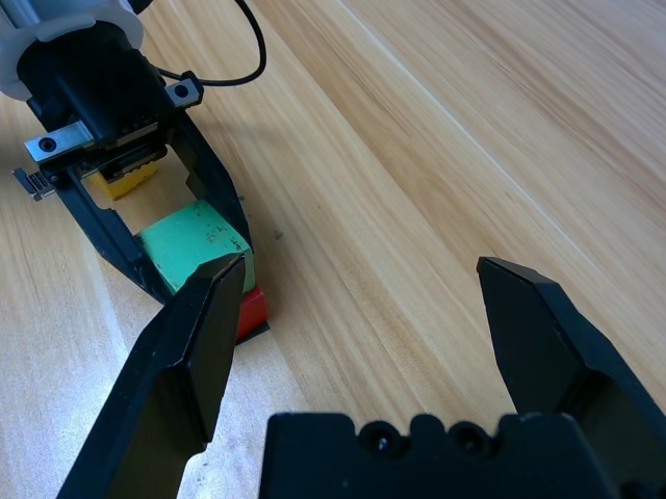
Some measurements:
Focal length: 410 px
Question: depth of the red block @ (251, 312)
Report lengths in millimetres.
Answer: 238

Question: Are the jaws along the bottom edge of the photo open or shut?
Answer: Open, spread wide apart

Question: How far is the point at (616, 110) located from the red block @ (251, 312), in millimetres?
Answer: 367

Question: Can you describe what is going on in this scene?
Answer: A black robotic gripper reaches in from the upper left, with a green block between its fingers and a red object just beneath it. Part of a yellow object shows behind the gripper. The dark open jaws of another gripper frame the bottom of the view, over a wood-grain surface.

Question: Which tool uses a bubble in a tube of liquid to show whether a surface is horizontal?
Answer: A spirit level

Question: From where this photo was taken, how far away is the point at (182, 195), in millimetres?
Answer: 306

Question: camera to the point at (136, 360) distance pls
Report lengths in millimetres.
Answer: 80

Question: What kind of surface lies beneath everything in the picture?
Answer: It is a light brown surface with a wood-grain pattern.

